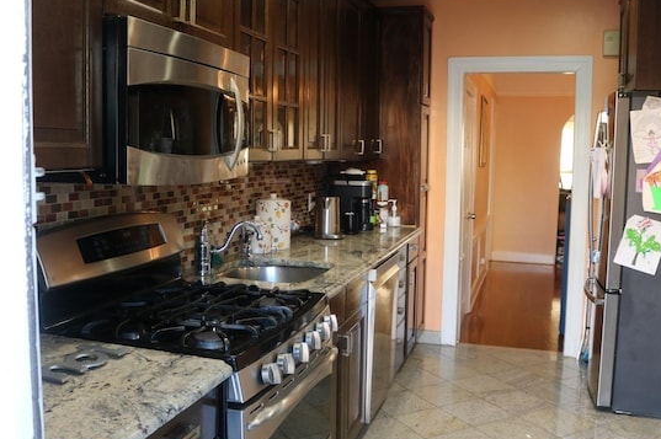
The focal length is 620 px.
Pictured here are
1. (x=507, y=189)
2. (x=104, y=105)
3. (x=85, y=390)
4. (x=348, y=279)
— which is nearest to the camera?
(x=85, y=390)

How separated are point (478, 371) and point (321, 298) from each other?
224 centimetres

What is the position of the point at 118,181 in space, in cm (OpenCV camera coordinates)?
(-54, -10, 158)

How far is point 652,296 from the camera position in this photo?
321cm

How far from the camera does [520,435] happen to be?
3126mm

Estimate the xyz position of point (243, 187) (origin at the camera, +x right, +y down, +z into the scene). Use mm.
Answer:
(-435, -159, 3067)

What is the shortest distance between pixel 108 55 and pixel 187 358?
2.55 feet

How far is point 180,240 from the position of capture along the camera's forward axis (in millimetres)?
2297

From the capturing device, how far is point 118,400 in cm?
122

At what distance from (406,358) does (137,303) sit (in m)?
2.58

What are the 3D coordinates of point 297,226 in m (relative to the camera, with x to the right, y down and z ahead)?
(-0.20, 0.04, 3.76)

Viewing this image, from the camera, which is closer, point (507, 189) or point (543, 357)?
point (543, 357)

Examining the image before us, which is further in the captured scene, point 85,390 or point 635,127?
point 635,127

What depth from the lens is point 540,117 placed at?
8.28 meters

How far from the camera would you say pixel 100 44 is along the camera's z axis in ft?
4.99

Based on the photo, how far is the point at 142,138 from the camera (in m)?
1.65

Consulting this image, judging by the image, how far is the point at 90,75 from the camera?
150 centimetres

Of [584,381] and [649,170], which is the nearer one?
[649,170]

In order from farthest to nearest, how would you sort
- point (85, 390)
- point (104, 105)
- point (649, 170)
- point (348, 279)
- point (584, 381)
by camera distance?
1. point (584, 381)
2. point (649, 170)
3. point (348, 279)
4. point (104, 105)
5. point (85, 390)

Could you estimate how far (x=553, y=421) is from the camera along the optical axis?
3.31m

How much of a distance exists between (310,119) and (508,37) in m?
1.98

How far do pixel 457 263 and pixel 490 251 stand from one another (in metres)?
3.92

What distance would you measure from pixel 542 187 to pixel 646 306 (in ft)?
17.4
